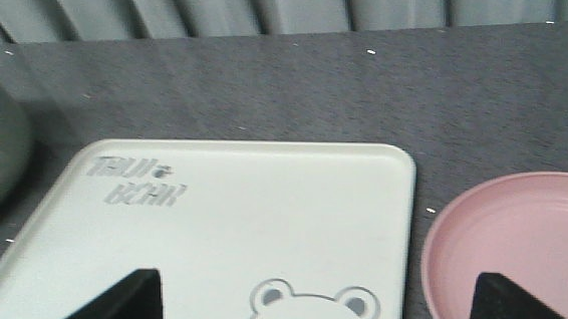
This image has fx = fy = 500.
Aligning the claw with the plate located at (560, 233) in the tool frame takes 0.192 meters to the right and 0.108 meters down.
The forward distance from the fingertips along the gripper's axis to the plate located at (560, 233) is 0.252 meters.
